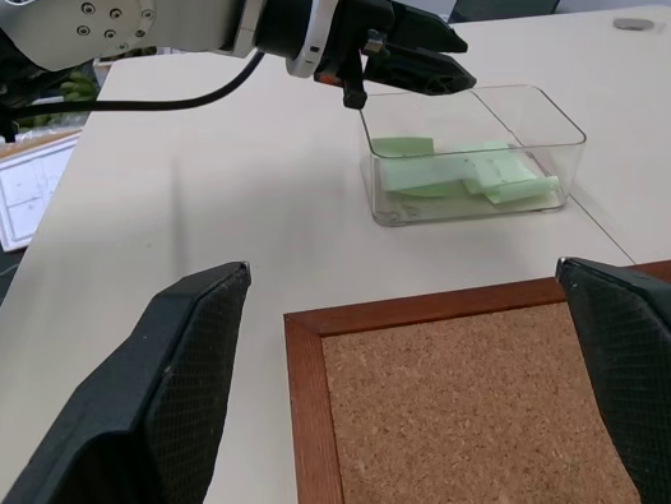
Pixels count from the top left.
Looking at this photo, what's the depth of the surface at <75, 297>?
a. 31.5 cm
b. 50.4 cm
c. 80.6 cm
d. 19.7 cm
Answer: a.
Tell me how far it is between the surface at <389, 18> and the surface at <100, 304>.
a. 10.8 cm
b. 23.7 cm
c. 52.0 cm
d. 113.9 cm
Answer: b.
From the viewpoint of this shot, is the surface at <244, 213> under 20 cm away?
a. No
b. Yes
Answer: a.
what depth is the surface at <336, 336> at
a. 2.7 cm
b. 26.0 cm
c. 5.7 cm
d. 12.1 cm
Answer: b.
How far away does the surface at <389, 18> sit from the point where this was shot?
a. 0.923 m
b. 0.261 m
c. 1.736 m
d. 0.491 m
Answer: b.
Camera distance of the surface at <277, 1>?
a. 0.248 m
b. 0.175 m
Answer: a.
